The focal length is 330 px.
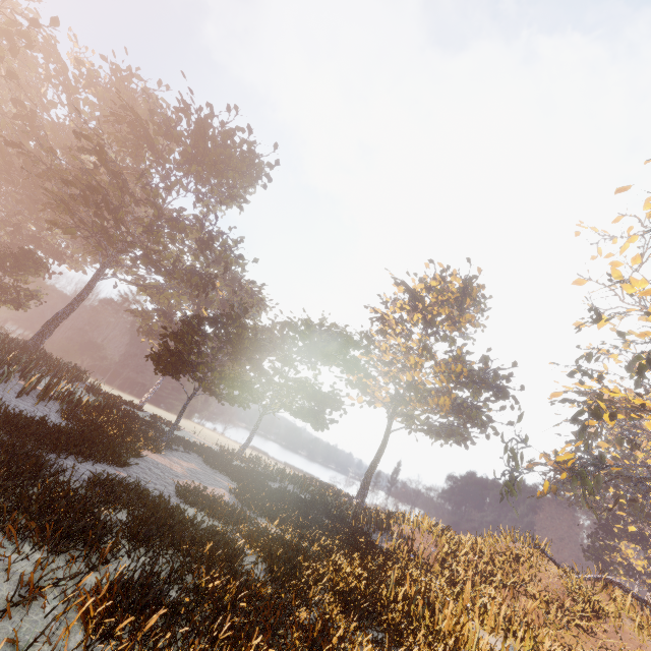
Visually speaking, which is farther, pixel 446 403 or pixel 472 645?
pixel 446 403

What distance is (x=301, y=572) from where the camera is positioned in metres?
9.05

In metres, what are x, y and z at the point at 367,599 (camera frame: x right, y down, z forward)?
(1.22, 7.92, 9.40)

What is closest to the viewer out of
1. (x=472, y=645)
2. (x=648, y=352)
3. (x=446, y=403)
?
(x=472, y=645)

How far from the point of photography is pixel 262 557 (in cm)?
934

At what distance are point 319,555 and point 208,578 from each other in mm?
6054

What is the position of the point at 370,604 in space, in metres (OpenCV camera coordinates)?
(1.36, 8.37, 9.76)

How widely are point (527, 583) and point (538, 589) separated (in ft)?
3.80

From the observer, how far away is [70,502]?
6555mm

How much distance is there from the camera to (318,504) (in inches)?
856

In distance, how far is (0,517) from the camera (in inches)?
223

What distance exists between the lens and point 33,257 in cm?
2831

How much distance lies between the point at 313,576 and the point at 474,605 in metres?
10.1

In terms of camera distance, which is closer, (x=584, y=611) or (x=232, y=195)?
(x=584, y=611)

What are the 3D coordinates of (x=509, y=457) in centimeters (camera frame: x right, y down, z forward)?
(1296, 930, 2297)

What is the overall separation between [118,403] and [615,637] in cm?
3227

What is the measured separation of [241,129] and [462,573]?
125 ft

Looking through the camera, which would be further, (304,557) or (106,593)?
(304,557)

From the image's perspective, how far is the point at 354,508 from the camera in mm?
24875

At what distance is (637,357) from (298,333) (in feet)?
93.3

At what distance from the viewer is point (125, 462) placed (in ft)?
36.9

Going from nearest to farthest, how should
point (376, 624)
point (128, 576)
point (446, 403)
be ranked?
point (128, 576)
point (376, 624)
point (446, 403)

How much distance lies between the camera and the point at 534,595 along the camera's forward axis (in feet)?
59.1
